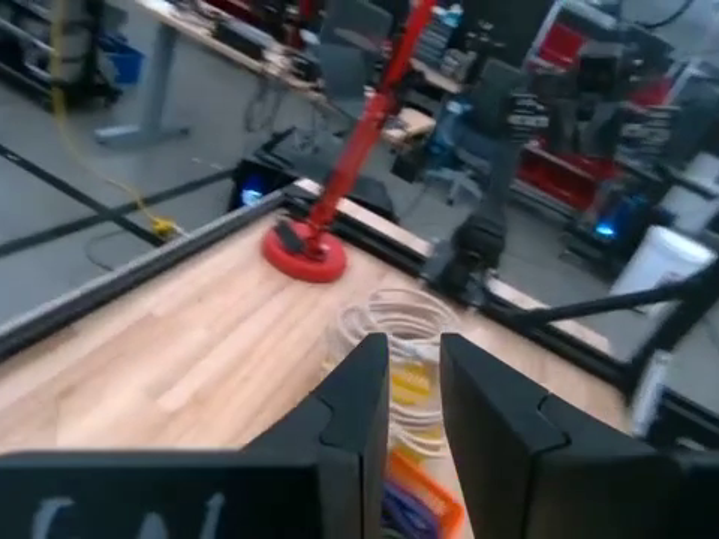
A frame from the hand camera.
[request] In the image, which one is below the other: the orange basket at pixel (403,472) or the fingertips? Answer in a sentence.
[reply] In the image, the orange basket at pixel (403,472) is below the fingertips.
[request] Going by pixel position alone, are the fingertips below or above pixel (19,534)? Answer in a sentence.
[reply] In the image, the fingertips are above pixel (19,534).
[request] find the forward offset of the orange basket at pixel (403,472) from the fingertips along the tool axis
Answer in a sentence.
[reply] The gripper's remaining advance to be level with the orange basket at pixel (403,472) is 0.290 m.
